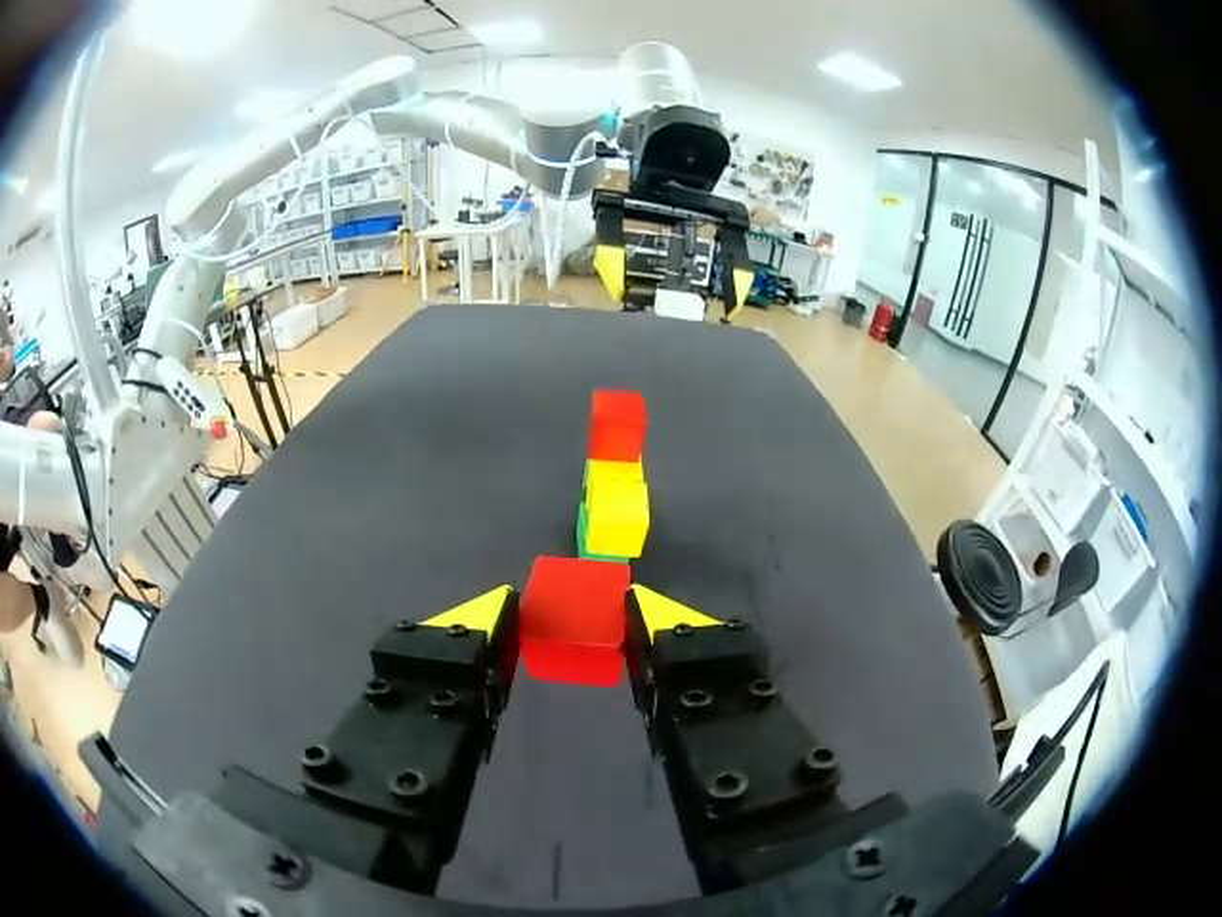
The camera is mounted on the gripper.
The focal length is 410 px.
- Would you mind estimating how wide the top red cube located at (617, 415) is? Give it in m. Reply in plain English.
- The real width of the top red cube located at (617, 415) is roughly 0.029 metres.
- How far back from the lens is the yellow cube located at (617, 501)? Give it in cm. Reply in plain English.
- The camera sees the yellow cube located at (617, 501) at a depth of 20.8 centimetres.
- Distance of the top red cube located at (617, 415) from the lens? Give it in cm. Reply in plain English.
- The top red cube located at (617, 415) lies at roughly 22.1 centimetres from the camera.
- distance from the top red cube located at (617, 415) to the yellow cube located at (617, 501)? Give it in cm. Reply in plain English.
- The vector from the top red cube located at (617, 415) to the yellow cube located at (617, 501) has a length of 4.7 centimetres.
